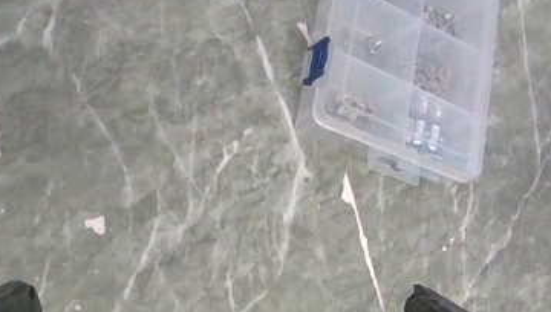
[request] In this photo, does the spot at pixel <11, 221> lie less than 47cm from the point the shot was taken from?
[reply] Yes
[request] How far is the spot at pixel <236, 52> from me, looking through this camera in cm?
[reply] 45.2
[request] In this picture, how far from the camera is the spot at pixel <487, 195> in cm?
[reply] 53.0
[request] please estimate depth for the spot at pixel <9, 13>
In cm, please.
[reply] 38.6
